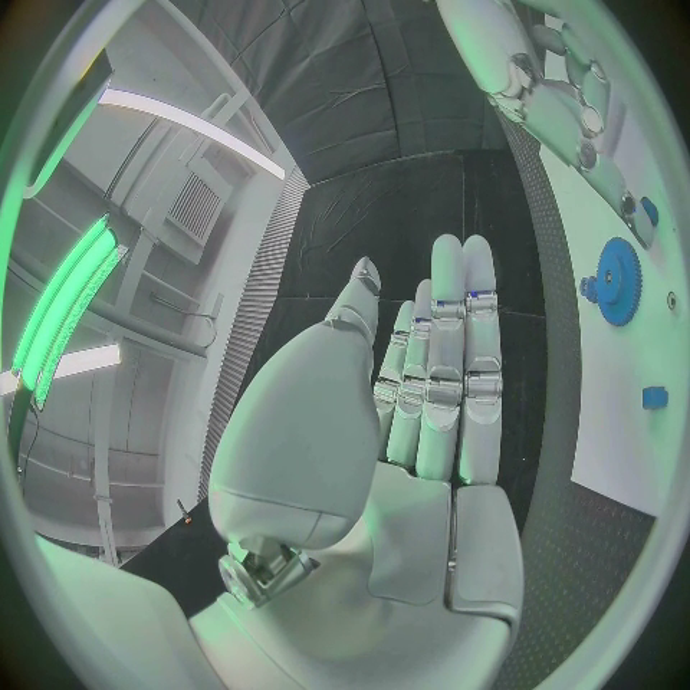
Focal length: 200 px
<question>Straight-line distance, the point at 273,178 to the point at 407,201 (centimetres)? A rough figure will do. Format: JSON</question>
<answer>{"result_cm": 158}</answer>
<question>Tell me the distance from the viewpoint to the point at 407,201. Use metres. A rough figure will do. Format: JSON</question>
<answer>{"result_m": 0.88}</answer>
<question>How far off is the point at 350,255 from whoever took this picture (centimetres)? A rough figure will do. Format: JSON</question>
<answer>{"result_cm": 94}</answer>
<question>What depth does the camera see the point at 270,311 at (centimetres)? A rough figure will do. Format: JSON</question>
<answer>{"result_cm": 112}</answer>
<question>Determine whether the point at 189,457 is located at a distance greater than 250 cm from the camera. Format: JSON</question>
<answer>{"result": false}</answer>
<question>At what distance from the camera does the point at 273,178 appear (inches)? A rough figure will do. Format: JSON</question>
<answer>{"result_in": 66}</answer>
